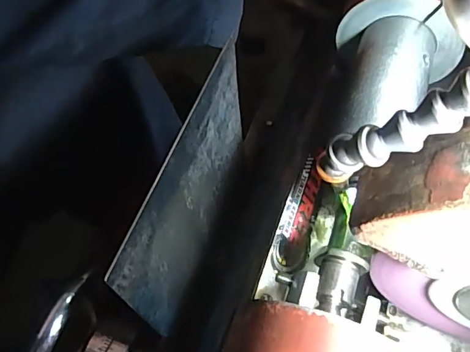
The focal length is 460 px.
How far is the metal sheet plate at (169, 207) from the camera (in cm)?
31.5
